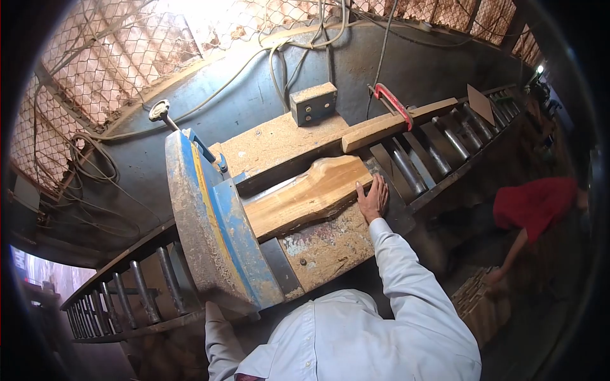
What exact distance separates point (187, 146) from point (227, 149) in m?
0.33

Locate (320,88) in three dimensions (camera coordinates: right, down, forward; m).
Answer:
(0.062, -0.406, 0.672)

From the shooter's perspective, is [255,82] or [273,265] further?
[255,82]

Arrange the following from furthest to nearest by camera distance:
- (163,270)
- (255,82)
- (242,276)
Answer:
(255,82)
(163,270)
(242,276)

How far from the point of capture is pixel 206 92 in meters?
0.72

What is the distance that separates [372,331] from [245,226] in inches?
15.41

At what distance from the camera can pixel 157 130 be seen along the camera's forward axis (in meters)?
0.81

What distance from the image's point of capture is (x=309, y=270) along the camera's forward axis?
0.61 meters

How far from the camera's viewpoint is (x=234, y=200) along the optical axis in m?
0.52

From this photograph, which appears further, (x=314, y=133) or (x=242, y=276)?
(x=314, y=133)

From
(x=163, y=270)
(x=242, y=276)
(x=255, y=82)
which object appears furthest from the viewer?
(x=255, y=82)

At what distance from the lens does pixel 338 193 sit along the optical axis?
647 mm

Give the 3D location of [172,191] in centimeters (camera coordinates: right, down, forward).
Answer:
(-28.3, -0.5, 35.2)

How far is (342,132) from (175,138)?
1.939ft

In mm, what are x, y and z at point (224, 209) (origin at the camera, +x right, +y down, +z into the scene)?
(-222, 41, 513)

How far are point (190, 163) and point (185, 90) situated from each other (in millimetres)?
500

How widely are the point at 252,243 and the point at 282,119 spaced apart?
0.56 metres

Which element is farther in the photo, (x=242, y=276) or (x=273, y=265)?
(x=273, y=265)

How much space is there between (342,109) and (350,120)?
218 mm

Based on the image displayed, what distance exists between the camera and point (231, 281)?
1.157 feet

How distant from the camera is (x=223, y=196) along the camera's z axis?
1.729 ft

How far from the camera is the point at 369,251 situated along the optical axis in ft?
2.05

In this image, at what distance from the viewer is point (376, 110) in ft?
5.57
